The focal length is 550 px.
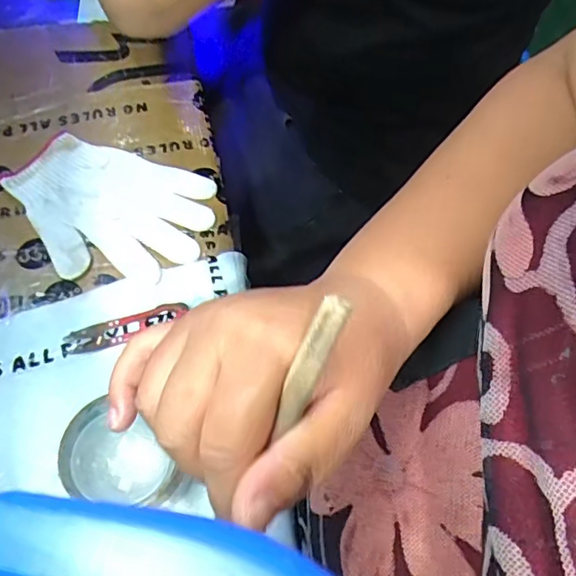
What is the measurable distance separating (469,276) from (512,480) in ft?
0.358

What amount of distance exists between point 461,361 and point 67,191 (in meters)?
0.420

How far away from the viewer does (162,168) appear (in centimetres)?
54.4

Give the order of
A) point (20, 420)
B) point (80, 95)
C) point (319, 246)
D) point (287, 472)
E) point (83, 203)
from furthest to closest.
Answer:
point (319, 246) > point (80, 95) > point (83, 203) > point (20, 420) > point (287, 472)

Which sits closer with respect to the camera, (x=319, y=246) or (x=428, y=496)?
(x=428, y=496)

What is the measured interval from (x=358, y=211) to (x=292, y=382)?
562 millimetres

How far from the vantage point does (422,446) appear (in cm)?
25.5

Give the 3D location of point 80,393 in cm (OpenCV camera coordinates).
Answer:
(-16.6, 8.5, 44.2)

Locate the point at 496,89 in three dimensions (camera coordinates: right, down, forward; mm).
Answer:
(128, -122, 332)

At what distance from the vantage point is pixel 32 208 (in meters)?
0.525

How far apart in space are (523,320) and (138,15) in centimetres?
39.5

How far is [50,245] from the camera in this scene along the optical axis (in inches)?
19.90

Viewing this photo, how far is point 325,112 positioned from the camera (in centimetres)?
69.0

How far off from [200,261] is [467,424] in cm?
31.9

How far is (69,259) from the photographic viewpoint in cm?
49.7

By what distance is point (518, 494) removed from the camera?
0.571 ft

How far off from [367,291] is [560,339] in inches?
3.30

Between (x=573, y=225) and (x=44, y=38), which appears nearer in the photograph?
(x=573, y=225)

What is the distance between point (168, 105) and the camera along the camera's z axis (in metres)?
0.595

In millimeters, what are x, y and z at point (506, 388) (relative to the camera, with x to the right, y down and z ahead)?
(79, 36, 195)

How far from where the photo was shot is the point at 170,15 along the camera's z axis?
44.8 cm

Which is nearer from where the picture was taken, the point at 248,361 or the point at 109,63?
the point at 248,361

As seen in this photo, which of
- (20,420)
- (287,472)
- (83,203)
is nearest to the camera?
(287,472)
